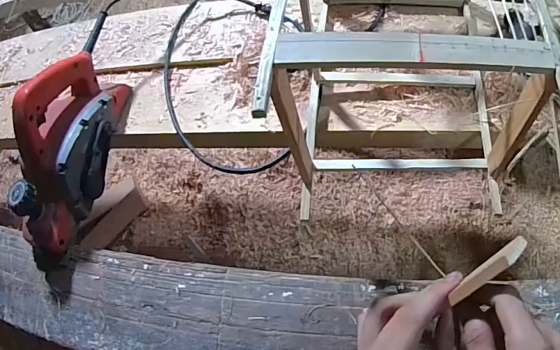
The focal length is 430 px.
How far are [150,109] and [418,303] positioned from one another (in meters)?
0.469

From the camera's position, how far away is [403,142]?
92.0cm

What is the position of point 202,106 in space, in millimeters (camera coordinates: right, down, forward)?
(-109, -90, 578)

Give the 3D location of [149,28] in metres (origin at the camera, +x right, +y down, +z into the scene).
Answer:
(-0.233, -0.232, 0.666)

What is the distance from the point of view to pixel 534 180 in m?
0.904

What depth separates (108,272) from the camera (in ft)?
1.567

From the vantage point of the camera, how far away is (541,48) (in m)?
0.260

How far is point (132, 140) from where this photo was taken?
589 mm

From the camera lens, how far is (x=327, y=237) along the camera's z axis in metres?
0.865

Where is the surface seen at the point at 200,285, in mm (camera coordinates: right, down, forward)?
(-91, 116, 449)

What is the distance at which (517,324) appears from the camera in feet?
0.728

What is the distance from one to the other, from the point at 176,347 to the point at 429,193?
0.660 metres

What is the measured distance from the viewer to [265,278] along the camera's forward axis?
440mm

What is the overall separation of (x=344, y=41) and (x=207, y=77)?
0.349m

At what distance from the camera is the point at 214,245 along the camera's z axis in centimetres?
88.6
